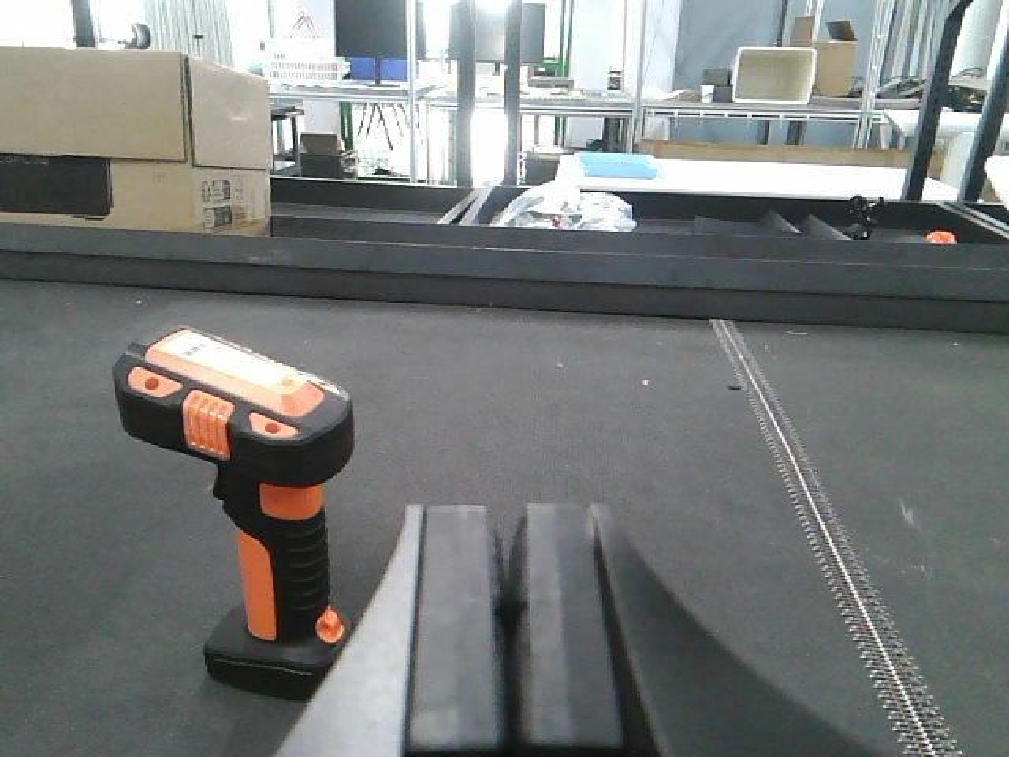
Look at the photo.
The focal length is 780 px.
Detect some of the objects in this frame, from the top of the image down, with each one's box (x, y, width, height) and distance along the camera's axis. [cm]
cardboard box: [0, 47, 271, 186]; 97.1 cm
blue plastic container: [579, 151, 80, 27]; 220.2 cm
clear plastic bag: [493, 181, 144, 51]; 160.6 cm
orange black handheld scanner: [114, 326, 239, 373]; 34.3 cm

